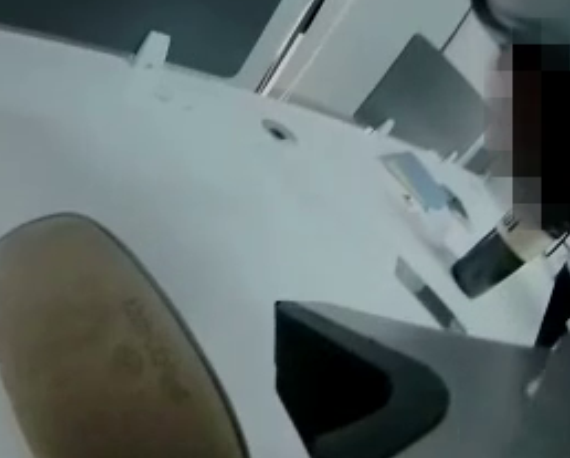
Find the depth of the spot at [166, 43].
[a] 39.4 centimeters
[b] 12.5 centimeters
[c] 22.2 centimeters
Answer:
[a]
